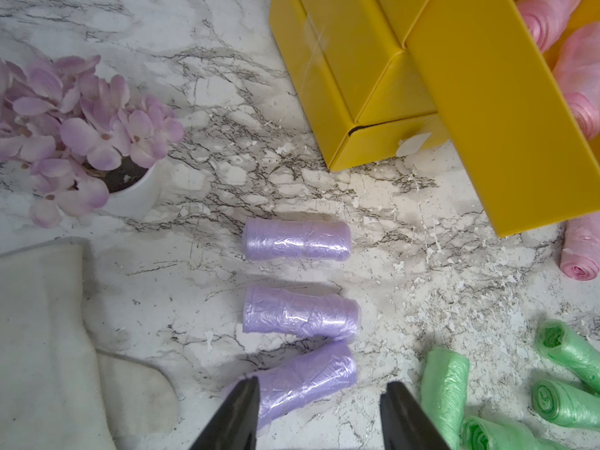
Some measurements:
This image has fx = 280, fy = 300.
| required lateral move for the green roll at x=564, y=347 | right |
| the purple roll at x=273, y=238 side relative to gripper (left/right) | left |
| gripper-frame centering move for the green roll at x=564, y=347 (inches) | 11 to the right, 6 down |
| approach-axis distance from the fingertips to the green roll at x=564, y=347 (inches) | 6 |
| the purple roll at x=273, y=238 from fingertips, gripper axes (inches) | 2 to the left, 1 down, 6 forward |
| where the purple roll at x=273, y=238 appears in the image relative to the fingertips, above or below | above |
